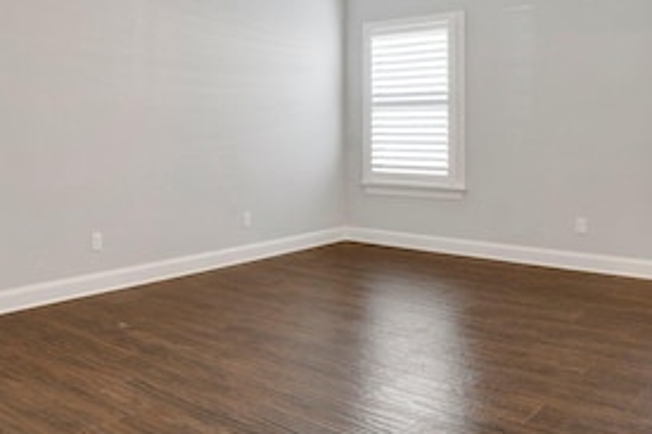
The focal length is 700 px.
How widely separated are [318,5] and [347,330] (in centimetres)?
374

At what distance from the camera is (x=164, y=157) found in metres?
5.48

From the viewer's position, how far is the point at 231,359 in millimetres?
3780

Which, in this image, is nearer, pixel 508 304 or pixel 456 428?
pixel 456 428

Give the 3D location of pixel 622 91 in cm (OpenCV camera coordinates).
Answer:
(232, -102, 561)

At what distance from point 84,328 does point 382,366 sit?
5.95 feet

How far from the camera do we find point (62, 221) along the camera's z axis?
15.8 feet

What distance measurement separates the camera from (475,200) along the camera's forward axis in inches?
254

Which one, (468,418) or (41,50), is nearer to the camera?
(468,418)

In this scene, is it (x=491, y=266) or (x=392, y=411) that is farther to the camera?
(x=491, y=266)

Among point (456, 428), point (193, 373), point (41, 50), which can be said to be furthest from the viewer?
point (41, 50)

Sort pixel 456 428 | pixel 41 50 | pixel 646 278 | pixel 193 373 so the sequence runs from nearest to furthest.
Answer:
pixel 456 428
pixel 193 373
pixel 41 50
pixel 646 278

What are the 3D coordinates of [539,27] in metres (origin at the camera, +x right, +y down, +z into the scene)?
(1.80, -1.63, 5.93)

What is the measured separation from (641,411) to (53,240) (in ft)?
11.9

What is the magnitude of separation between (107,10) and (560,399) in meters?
3.83

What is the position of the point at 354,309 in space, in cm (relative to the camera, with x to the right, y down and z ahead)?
(17, 57, 477)

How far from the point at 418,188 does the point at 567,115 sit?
154 centimetres

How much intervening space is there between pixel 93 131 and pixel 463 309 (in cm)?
284

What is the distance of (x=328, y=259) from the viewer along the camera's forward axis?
6391mm

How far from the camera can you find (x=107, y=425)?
9.70ft

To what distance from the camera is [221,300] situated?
4952 millimetres

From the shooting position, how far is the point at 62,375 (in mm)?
3493

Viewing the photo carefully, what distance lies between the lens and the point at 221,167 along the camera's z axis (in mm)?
5970
